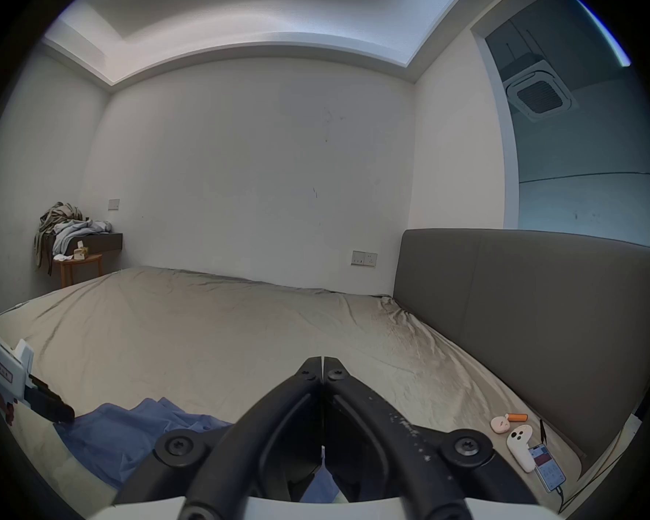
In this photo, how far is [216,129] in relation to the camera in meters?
1.216

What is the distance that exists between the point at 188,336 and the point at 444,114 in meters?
1.715

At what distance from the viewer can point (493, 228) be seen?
653 millimetres

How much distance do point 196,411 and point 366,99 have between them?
1945mm

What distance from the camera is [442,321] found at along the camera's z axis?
32.42 inches

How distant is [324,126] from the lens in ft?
4.250

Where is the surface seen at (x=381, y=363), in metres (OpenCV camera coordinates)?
(0.181, 0.332, 0.598)

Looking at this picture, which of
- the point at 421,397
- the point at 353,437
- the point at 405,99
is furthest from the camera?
the point at 405,99

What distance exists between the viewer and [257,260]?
1.361 metres

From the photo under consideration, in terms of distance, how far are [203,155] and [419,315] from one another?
1.774m

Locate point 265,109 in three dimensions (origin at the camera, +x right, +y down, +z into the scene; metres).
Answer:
(-0.434, -1.111, 1.236)

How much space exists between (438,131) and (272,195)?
117.7cm

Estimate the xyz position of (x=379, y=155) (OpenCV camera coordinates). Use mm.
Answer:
(392, -757, 1353)

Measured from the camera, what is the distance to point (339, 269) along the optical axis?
142.2 centimetres

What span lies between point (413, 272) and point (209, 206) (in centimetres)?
141.8

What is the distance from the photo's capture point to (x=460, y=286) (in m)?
0.744

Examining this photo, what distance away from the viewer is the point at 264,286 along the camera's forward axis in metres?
1.301

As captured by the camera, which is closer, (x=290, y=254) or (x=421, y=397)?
(x=421, y=397)

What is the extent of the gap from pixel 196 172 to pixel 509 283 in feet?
6.032

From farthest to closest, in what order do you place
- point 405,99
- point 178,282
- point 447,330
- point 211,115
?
point 405,99, point 211,115, point 178,282, point 447,330

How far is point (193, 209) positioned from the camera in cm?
127.2

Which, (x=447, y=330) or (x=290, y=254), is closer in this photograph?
(x=447, y=330)
